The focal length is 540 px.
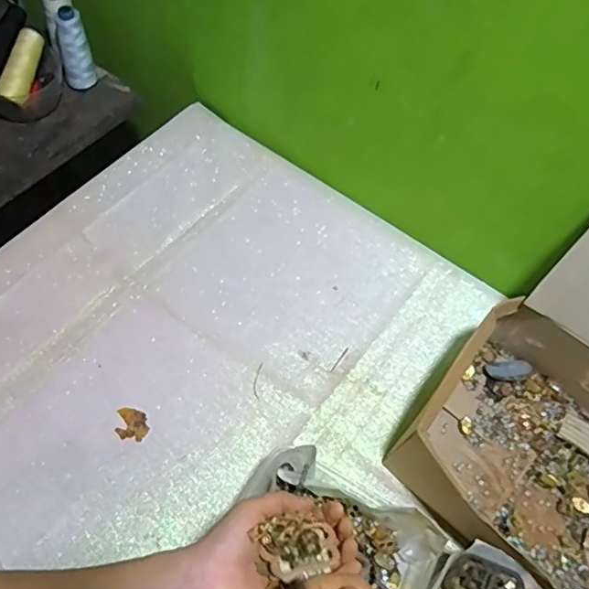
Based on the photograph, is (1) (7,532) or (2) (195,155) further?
(2) (195,155)

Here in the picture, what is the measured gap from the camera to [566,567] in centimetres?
52.6

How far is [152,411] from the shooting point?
56.0cm

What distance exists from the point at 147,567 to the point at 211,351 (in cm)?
28.3

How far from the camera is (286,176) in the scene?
74.1cm

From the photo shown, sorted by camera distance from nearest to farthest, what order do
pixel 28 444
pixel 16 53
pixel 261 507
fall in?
pixel 261 507 → pixel 28 444 → pixel 16 53

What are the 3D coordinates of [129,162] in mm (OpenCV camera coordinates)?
(-226, -179, 713)

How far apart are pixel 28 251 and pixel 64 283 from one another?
65 millimetres

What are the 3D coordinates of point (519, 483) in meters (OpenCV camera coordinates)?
(0.219, 0.188, 0.559)

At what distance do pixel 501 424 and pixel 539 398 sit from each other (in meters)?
0.05

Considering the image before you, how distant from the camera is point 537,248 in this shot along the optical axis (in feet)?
2.02

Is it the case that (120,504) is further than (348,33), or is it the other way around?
(348,33)

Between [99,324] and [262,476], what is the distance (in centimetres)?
26.6

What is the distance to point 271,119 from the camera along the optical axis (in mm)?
730

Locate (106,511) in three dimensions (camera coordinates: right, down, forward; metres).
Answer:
(-0.185, 0.214, 0.498)

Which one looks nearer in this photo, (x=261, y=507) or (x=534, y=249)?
(x=261, y=507)

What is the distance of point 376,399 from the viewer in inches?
23.64

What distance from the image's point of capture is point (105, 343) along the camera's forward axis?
59.4cm

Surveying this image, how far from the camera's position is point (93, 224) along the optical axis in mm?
662

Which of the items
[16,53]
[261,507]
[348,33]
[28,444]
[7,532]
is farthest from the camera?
[16,53]

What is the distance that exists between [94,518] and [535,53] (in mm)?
573

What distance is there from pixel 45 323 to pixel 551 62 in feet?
1.83

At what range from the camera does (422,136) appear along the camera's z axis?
612mm
